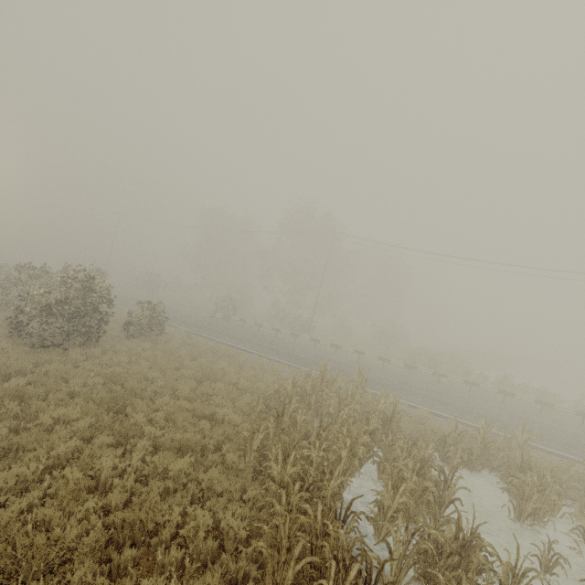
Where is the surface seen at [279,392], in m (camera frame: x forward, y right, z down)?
(11.26, -0.51, 3.85)

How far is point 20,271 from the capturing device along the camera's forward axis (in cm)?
1730

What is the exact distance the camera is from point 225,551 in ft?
17.4

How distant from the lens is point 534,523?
25.3 ft

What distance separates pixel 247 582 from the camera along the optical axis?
4.81 meters

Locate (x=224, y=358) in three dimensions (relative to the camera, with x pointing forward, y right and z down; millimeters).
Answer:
(16562, -3856, 3752)

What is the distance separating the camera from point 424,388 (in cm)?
1834

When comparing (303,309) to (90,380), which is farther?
(303,309)

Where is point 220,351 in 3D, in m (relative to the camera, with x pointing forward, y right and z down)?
(16.98, -4.17, 3.42)

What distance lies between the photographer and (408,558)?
195 inches

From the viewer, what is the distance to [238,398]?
11242mm

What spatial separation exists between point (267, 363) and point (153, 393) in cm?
789

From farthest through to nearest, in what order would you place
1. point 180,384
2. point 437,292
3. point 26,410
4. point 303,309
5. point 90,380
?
point 437,292 → point 303,309 → point 180,384 → point 90,380 → point 26,410

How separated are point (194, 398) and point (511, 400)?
861 inches

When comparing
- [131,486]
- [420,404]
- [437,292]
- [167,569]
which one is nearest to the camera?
[167,569]

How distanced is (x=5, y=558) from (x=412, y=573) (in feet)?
22.8

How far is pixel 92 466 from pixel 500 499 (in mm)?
12178

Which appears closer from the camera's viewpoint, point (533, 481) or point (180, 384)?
point (533, 481)

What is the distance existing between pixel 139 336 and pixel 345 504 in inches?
614

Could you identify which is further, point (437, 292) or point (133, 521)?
point (437, 292)

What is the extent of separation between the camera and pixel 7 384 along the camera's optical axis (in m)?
8.86

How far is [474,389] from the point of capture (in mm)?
21609
